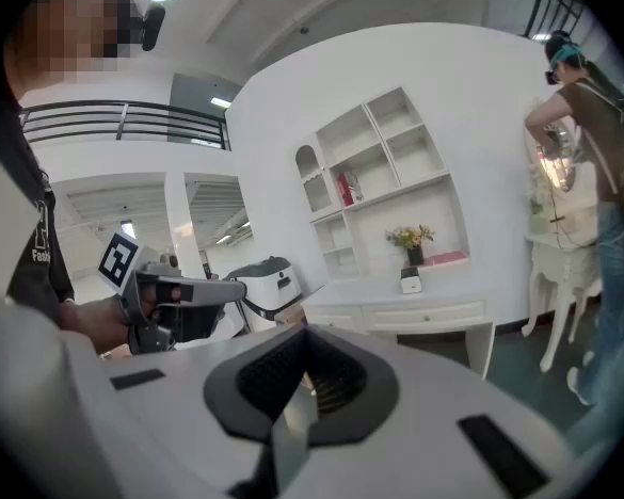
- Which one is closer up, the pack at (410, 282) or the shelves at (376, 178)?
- The pack.
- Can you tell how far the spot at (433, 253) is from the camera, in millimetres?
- 1003 millimetres.
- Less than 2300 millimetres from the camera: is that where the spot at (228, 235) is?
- No.
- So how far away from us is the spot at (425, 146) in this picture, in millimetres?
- 877 millimetres.
